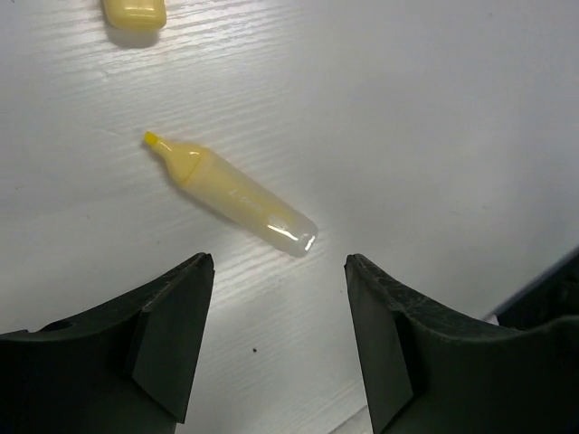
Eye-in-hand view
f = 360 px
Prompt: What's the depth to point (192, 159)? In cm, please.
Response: 16.5

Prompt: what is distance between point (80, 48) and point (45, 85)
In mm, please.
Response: 22

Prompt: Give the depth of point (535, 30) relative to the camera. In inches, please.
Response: 11.5

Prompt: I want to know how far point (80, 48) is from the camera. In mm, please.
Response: 149

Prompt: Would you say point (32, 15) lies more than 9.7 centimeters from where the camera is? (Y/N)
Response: Y

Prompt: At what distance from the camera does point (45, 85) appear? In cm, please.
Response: 14.5

